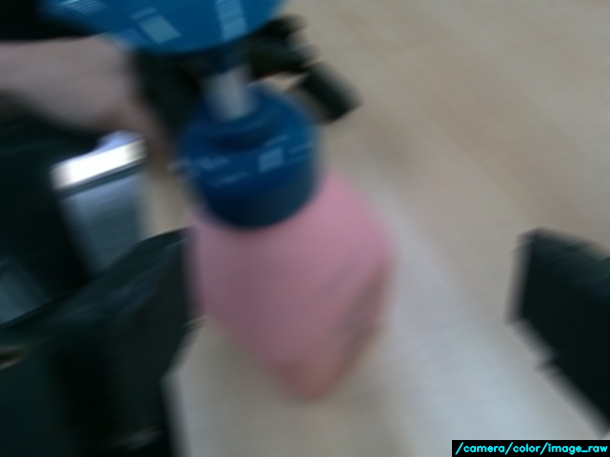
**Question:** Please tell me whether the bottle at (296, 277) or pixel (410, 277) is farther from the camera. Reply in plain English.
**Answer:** Of the bottle at (296, 277) and pixel (410, 277), the camera is farther from pixel (410, 277).

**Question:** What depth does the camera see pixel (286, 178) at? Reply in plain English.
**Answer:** Relative to the camera, pixel (286, 178) sits at a depth of 10.4 cm.

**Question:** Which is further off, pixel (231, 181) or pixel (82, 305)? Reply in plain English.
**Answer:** Of the pair pixel (231, 181) and pixel (82, 305), the one farther out is pixel (231, 181).

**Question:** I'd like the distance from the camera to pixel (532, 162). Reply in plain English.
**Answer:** From the viewpoint of this photo, pixel (532, 162) is 25.5 cm away.

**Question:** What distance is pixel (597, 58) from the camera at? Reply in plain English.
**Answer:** From the look of it, pixel (597, 58) is 30.5 cm from the camera.

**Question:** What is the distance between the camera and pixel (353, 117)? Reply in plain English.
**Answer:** Pixel (353, 117) has a depth from the camera of 30.1 cm.

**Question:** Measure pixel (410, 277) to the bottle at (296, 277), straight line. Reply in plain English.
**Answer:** Pixel (410, 277) and the bottle at (296, 277) sit about 11.6 cm from each other.

